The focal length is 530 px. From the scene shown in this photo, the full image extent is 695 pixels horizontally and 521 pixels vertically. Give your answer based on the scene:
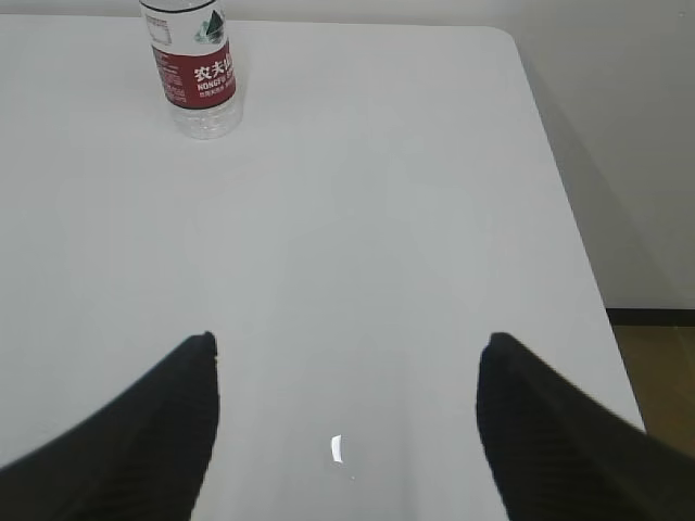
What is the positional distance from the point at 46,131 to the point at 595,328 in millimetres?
489

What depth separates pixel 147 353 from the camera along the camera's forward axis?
1.171 ft

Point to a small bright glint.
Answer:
[336, 448]

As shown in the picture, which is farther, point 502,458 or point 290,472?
point 290,472

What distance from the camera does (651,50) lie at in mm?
649

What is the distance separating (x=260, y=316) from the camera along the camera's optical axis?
378mm

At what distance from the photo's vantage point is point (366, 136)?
0.502 meters

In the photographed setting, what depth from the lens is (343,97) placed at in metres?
0.538

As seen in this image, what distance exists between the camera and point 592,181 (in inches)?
32.58

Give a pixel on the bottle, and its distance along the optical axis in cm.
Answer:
(192, 67), 43.0 cm

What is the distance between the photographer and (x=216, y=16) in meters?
0.414

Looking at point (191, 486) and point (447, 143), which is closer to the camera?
point (191, 486)

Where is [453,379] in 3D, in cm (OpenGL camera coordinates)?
(6.8, -9.2, -35.4)

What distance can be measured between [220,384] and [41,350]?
123 millimetres

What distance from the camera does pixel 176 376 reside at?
94 mm

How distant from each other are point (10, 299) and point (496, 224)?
36.9 centimetres

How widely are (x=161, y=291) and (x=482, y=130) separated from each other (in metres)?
0.325

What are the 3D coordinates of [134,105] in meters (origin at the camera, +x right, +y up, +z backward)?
(-0.207, 0.130, -0.514)

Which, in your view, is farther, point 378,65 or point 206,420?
point 378,65
